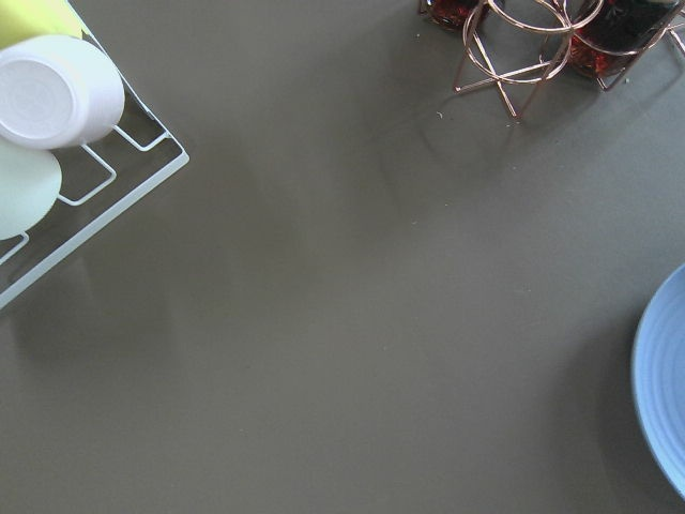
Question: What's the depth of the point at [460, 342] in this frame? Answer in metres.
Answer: 0.390 m

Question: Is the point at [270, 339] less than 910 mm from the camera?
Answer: yes

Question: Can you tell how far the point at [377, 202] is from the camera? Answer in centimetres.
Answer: 42.1 cm

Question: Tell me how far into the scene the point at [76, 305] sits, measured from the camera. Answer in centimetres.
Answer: 40.1 cm

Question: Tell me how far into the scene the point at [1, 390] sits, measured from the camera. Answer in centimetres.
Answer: 38.5 cm

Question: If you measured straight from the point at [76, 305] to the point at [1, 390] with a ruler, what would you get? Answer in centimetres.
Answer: 8.3 cm

